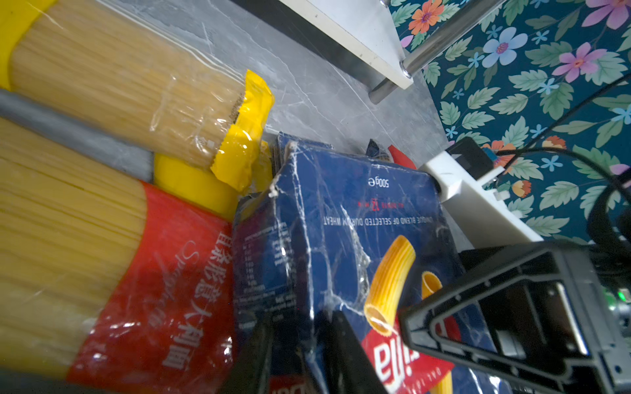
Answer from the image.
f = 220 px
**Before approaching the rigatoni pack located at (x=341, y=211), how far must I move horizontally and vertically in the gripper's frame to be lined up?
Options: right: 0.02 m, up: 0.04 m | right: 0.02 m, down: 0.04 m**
right: 0.02 m, up: 0.04 m

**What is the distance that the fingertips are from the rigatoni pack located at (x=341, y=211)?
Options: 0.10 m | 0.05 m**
0.05 m

